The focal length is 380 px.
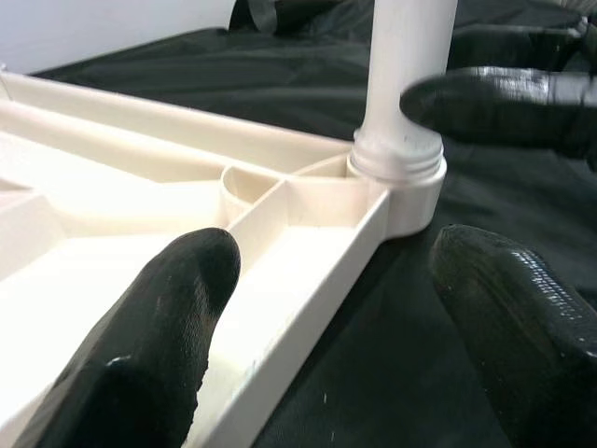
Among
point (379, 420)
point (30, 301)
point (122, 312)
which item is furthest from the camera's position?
point (30, 301)

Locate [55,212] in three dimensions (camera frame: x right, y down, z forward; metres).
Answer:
(-0.136, -0.005, 0.207)

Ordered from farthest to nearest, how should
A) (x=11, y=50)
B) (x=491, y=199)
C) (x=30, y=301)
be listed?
(x=11, y=50), (x=491, y=199), (x=30, y=301)

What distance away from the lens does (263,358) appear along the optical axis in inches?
4.55

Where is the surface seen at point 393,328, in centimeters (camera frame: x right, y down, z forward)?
(3.8, 4.5, 15.9)

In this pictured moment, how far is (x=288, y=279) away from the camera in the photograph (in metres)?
0.174

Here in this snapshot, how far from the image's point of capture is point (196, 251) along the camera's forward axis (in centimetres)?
8.1

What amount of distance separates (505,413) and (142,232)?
0.192 meters

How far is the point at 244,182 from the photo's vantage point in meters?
0.207

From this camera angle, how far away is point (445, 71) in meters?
0.172

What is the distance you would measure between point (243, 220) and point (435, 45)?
0.111 meters

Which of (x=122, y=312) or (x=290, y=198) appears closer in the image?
(x=122, y=312)

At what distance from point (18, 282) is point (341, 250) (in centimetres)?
16.4

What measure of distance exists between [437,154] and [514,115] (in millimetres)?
59

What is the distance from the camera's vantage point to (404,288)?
0.177m

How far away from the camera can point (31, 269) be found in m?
0.196

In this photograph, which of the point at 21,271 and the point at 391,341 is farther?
the point at 21,271

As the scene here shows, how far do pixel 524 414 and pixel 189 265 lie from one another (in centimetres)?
6.7

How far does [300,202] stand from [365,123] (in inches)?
2.04

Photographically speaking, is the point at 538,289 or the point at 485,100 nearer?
the point at 538,289

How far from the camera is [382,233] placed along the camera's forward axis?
0.199 m

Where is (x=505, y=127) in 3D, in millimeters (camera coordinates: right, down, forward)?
(74, -34, 137)

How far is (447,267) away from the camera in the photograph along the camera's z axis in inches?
3.58
